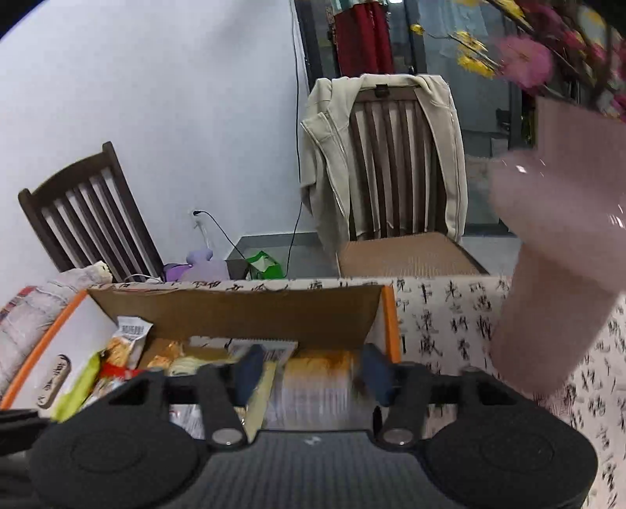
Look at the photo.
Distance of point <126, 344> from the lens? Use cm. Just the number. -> 24.3
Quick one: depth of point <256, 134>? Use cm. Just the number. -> 133.2
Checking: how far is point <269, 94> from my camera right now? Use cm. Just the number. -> 121.4
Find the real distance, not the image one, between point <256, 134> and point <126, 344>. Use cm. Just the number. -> 136.7
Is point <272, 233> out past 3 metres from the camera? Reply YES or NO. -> NO.
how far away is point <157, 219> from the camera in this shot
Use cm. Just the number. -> 104.1
